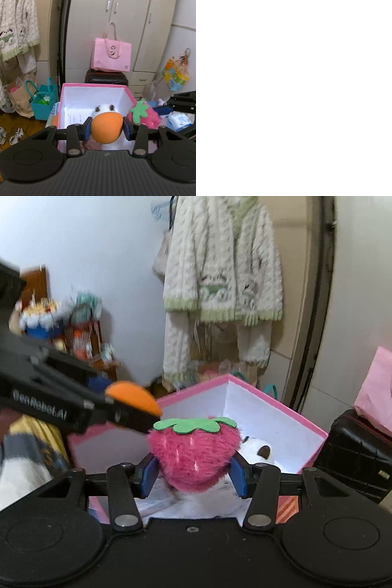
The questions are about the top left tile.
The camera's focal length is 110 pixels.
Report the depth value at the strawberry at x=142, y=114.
Roughly 16.3 cm from the viewpoint.

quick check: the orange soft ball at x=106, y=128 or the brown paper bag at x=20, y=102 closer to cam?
Looks like the orange soft ball.

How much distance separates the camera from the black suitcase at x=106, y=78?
It's about 88.5 cm away.

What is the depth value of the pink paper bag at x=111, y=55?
It's roughly 85.2 cm from the lens.

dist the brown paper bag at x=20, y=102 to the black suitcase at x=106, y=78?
I get 74.9 cm.

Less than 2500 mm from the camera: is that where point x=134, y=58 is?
yes

